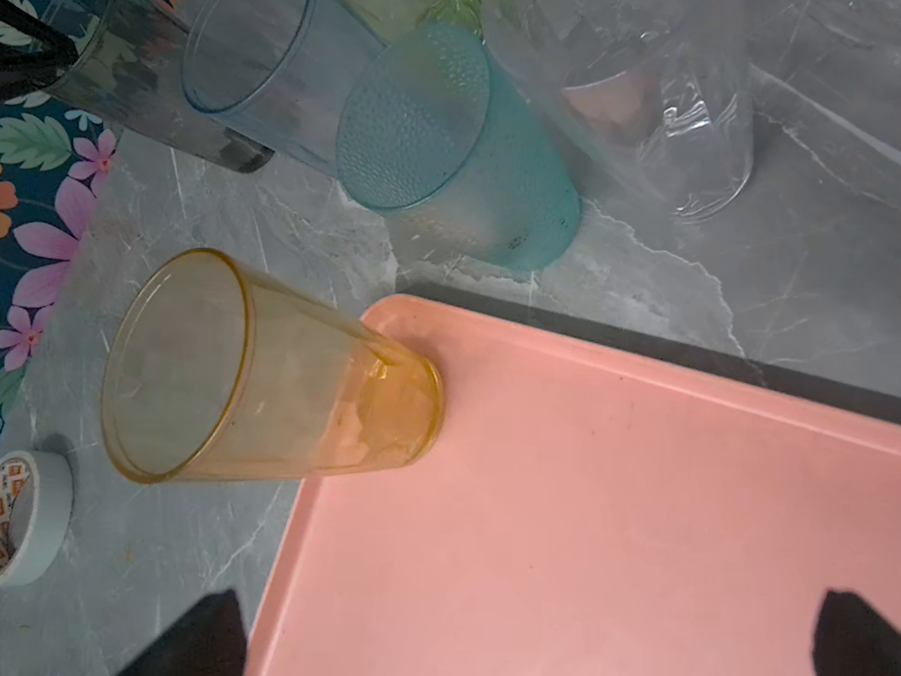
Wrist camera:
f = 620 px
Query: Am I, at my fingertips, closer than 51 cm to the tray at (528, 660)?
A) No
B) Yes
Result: B
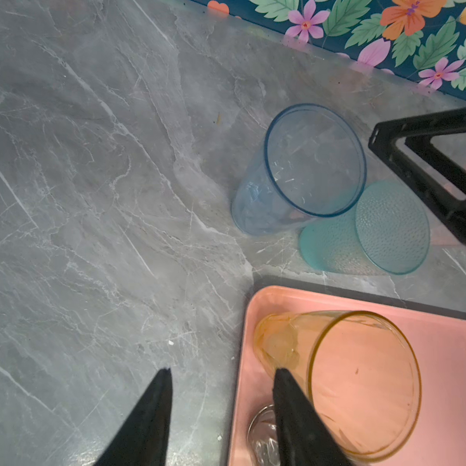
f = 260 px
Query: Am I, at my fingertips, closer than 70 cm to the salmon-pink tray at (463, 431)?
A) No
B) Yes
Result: B
